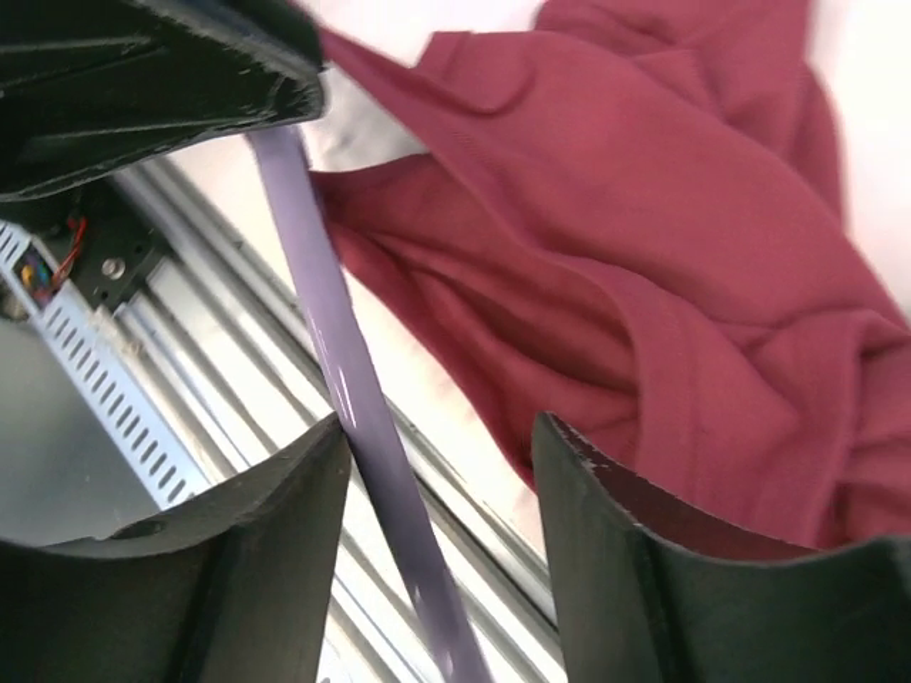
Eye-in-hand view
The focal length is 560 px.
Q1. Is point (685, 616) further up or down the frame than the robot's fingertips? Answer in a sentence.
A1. Point (685, 616) is further down in the frame.

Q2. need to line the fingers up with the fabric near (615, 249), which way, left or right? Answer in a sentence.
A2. To center on the fabric near (615, 249), the arm must translate right.

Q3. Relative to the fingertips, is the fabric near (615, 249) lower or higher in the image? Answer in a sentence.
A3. In the image, the fabric near (615, 249) appears higher than the fingertips.

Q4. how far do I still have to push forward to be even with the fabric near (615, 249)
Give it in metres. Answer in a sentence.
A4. Along the gripper's pointing direction, the fabric near (615, 249) lies ahead of the fingertips by 0.101 m.

